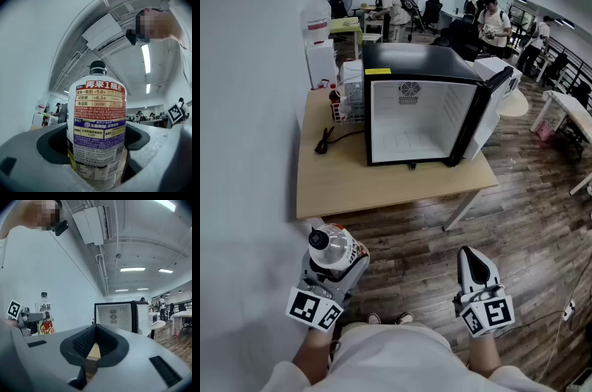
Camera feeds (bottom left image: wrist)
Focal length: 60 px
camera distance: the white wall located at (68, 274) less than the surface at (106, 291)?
Yes
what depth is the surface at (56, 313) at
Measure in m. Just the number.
0.656
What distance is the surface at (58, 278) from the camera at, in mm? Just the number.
725
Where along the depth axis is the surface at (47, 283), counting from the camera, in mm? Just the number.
549
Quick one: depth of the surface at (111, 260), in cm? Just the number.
274.9
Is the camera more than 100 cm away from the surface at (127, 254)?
Yes
